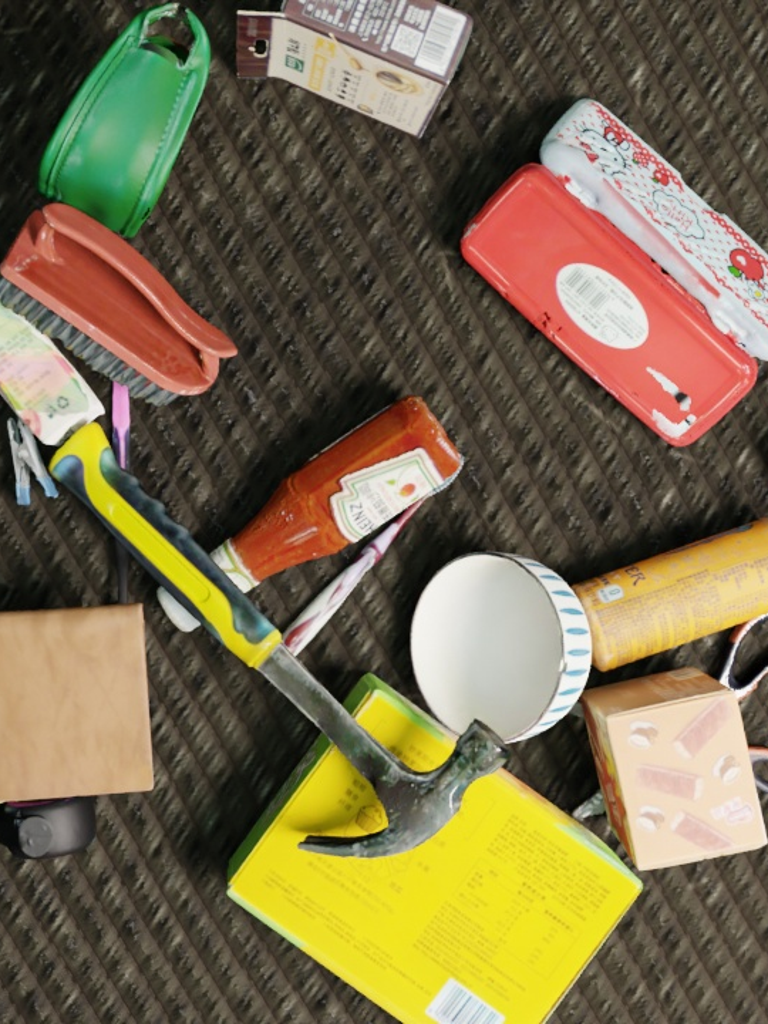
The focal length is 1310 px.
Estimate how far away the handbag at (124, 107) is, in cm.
76.9
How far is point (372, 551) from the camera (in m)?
0.83
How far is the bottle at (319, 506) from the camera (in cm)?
81.4
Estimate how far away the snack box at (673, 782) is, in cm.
79.6
